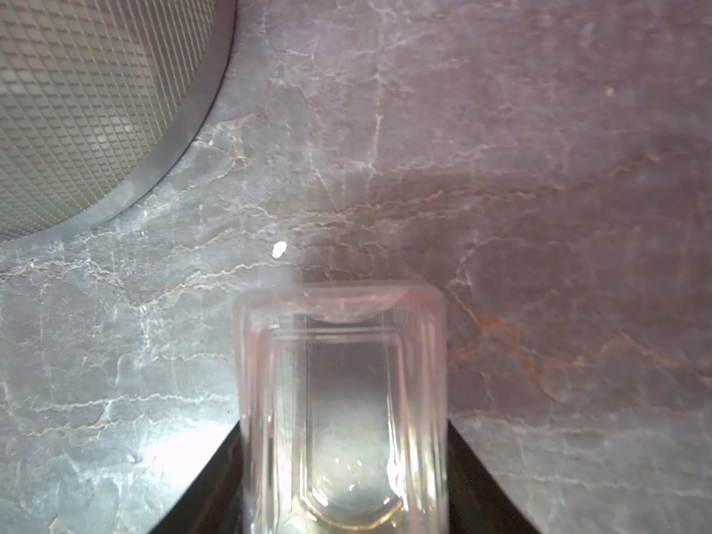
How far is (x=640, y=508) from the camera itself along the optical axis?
4.88 inches

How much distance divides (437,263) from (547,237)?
0.045 meters

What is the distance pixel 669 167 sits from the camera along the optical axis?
12.6 centimetres

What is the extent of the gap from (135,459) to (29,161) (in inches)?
4.81

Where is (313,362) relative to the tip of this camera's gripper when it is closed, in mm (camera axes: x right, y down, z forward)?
(-12, -9, 35)

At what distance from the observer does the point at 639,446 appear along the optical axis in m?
0.124

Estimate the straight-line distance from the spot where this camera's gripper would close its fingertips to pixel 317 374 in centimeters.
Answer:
3.7

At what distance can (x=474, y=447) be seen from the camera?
0.127 meters

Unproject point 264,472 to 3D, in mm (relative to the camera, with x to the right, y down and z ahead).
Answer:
(-33, 67, 105)

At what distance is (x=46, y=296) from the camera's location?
13.6cm

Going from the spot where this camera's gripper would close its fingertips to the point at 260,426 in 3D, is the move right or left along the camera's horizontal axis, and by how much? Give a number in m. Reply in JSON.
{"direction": "left", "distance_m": 0.034}

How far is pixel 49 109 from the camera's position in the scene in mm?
80

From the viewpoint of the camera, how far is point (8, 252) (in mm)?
138

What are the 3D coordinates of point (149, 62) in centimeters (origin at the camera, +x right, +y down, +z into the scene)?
(-7.1, -6.6, 9.7)

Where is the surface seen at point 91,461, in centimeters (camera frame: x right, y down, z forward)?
(-12.3, 8.4, 13.3)

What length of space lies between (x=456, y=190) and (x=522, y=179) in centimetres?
2.7

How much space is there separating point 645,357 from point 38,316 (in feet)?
0.876

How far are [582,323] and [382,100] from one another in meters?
0.120

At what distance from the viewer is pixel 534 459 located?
0.126 m

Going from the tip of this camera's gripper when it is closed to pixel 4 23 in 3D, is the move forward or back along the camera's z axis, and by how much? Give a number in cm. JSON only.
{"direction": "back", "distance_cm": 3.2}

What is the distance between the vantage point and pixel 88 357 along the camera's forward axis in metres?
0.134

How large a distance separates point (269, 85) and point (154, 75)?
48 millimetres
